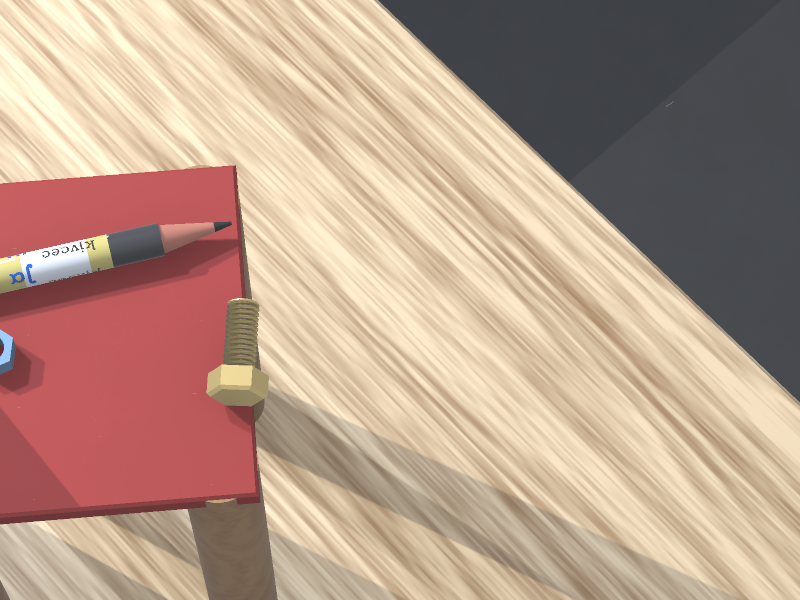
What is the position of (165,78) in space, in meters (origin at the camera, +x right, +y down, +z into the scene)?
(-0.094, -0.088, 0.949)

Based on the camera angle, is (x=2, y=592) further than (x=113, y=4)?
No

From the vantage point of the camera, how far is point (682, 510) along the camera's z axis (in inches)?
34.67

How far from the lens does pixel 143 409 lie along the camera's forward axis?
2.307 ft

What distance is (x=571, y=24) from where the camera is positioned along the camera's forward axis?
1721 mm

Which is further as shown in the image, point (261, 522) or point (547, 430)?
point (547, 430)

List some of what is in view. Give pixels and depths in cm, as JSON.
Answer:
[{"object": "bolt", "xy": [239, 359], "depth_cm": 69.6}]

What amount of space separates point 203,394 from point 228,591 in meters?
0.101

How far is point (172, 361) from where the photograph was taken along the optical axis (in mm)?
709

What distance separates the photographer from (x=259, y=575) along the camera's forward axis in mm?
775

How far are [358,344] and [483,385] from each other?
0.050 meters

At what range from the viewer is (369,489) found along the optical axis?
2.896 feet

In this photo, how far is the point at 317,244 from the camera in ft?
3.023

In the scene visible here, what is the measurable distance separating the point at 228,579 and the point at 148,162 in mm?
225

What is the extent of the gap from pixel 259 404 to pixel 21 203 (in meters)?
0.180

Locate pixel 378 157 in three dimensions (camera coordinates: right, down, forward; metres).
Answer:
(-0.008, -0.056, 0.936)

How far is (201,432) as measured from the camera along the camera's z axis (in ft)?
2.298

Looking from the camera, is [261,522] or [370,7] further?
[370,7]
